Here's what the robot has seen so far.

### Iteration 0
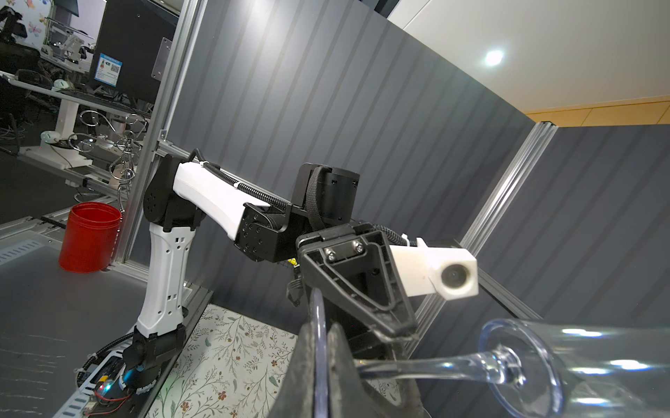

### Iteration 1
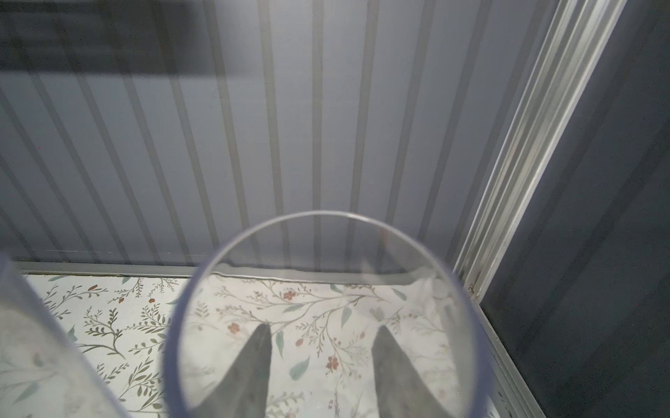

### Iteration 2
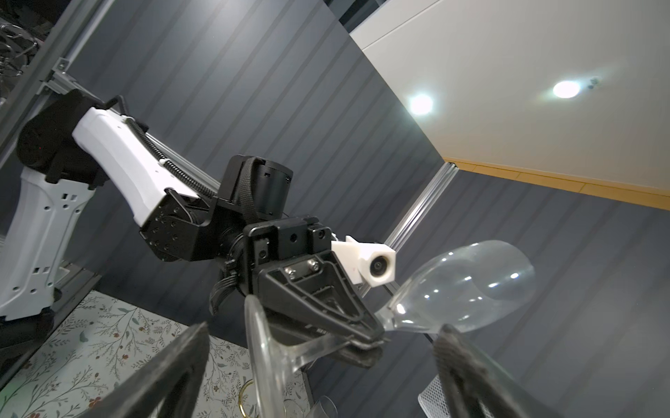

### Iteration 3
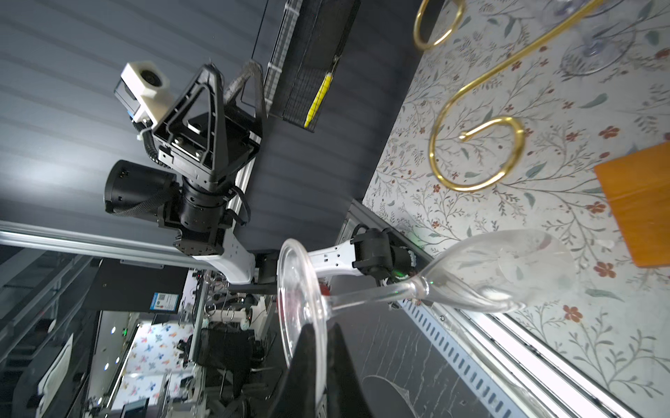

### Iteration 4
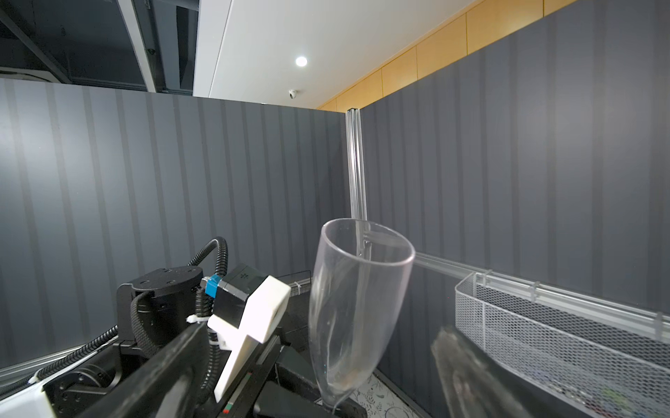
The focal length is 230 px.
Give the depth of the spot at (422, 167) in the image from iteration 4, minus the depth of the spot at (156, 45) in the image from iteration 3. 6.3 inches
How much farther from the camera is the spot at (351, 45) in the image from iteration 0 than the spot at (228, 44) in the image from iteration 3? 3.6 inches
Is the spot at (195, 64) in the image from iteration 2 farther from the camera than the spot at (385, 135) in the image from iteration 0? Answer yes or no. no
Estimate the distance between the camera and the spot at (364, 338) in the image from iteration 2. about 5.0 inches
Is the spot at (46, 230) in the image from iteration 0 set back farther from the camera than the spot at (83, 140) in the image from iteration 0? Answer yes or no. no
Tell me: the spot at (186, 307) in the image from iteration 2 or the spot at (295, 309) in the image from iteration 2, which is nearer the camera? the spot at (295, 309) in the image from iteration 2
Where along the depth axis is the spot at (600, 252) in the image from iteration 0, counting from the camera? about 20.3 inches
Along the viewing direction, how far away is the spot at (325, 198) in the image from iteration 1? about 13.7 inches
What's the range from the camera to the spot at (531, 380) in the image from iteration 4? about 15.3 inches
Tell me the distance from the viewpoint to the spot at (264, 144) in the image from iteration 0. about 27.3 inches
